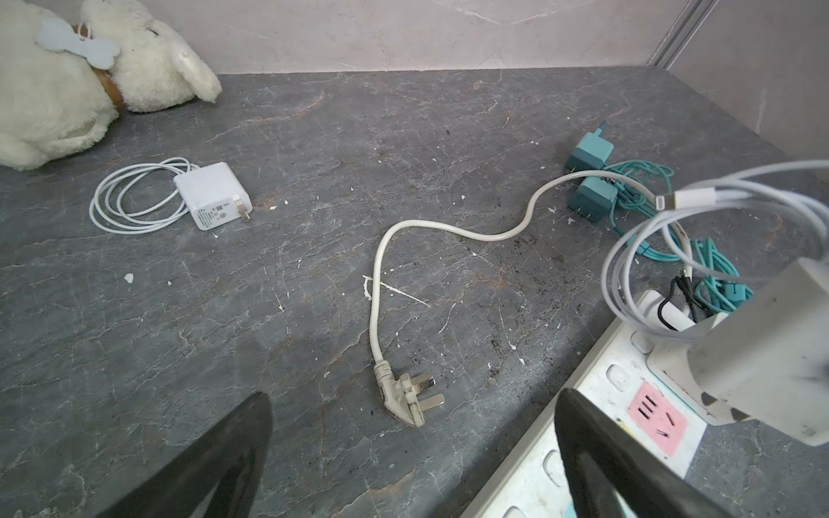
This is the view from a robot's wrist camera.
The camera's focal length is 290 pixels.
Quick one: gripper-relative move to the white power strip @ x=525, y=490, all three components in inches? Answer: The three-part move needed to put the fingertips on the white power strip @ x=525, y=490 is 2.7 inches right, 4.5 inches down and 1.3 inches forward.
State the lateral offset of the plug @ x=591, y=153 with respect to the gripper tips. (in inches) Answer: Taken left-right from the claw, the plug @ x=591, y=153 is located 9.4 inches right.
Which ways, and how much each, should the gripper shift so its fingertips land on the white charger block @ x=211, y=191 in inches? Answer: The end effector reaches the white charger block @ x=211, y=191 with its fingertips after moving 7.5 inches left, 0.2 inches up and 8.3 inches forward.
Estimate depth: the plug @ x=591, y=153. (in inches) Answer: Seen from the camera, the plug @ x=591, y=153 lies at a depth of 15.2 inches.
In the gripper frame, how far must I translate up or down so I'm aligned with the plug @ x=591, y=153 in inches? Answer: The gripper's vertical error to the plug @ x=591, y=153, expressed in its own frame, is 0.6 inches up.
